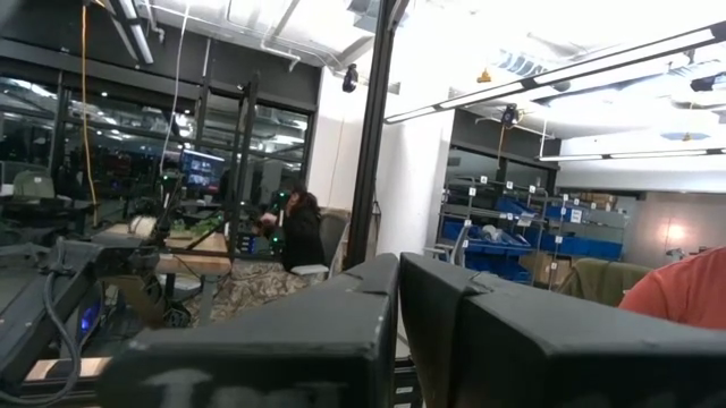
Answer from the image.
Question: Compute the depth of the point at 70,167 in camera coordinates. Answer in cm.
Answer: The point at 70,167 sits about 371.6 cm away.

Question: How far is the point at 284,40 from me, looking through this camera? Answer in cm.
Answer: 442.5 cm, roughly.

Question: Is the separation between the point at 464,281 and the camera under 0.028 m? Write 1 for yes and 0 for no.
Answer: 0

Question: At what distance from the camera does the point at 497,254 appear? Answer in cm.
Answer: Close to 495.2 cm.

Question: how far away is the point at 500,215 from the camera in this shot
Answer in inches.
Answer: Roughly 197.2 in.

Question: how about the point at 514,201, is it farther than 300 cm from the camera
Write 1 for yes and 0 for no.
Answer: 1

